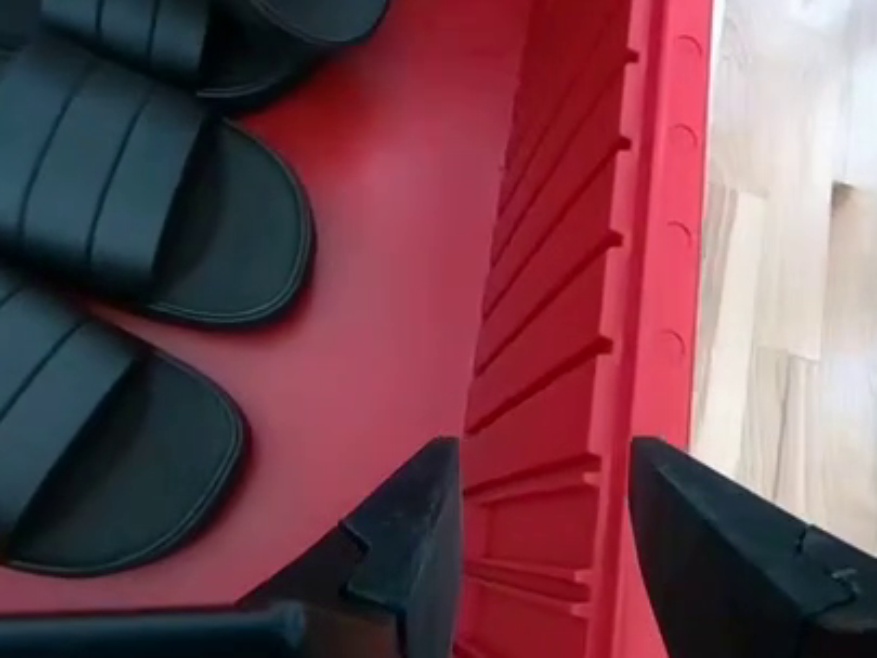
The black slide at (27, 150) is the target. How far do I shift sideways and vertically to align? I need it in millimeters. No need to be exact. -> 205 left, 30 up
Tool tip moves 100 mm along its heading. Still short of the black slide at (27, 150) afterwards? -> yes
